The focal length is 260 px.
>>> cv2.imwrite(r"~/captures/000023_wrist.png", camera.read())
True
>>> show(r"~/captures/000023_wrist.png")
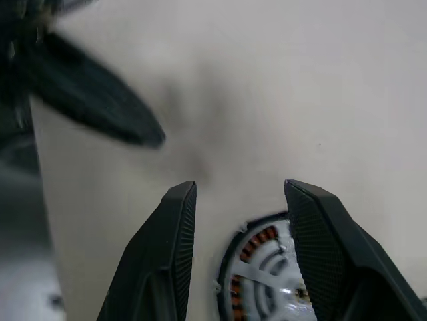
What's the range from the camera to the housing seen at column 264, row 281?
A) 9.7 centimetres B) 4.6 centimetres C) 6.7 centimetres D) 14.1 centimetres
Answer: D
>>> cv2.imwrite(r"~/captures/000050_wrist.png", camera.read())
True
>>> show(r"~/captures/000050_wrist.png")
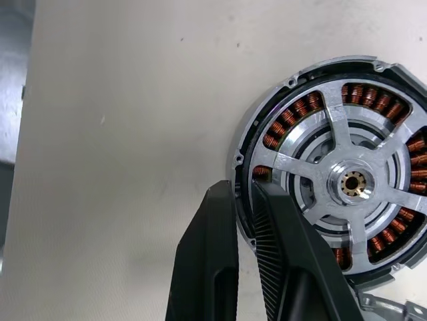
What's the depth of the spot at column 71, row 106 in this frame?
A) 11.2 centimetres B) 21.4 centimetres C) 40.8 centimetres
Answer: A
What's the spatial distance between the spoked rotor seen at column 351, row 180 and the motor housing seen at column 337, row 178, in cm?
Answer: 0.9 centimetres.
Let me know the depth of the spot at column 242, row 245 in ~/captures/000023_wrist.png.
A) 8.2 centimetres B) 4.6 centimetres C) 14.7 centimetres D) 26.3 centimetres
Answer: C
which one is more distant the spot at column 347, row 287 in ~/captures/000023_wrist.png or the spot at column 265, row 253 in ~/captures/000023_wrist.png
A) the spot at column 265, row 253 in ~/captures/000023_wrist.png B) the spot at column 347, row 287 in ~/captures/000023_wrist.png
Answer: A
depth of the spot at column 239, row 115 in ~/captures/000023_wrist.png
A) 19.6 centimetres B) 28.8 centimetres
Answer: A
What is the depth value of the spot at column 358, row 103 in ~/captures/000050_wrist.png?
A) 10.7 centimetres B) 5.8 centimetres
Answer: A
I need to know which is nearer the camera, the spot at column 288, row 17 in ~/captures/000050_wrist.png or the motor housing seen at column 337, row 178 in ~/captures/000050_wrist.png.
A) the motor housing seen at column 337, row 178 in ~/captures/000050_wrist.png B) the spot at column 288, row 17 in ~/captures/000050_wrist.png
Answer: A
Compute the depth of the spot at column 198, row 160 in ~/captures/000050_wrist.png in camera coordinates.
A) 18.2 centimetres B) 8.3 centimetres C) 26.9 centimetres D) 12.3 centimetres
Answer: D
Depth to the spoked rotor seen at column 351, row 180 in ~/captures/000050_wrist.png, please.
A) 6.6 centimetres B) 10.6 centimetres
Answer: B
